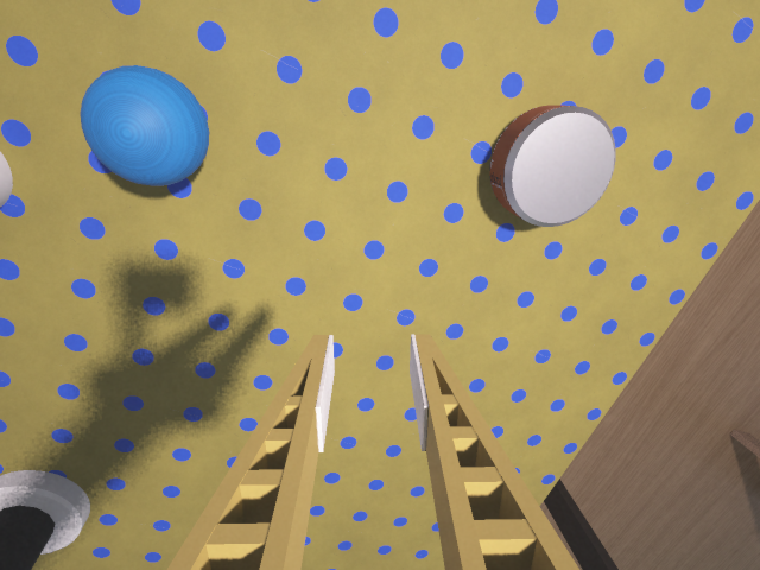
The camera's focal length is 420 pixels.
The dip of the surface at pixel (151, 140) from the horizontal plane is 22 deg.
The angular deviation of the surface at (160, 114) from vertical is 54 deg.
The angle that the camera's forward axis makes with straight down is 26 deg.
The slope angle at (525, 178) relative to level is 0 deg.
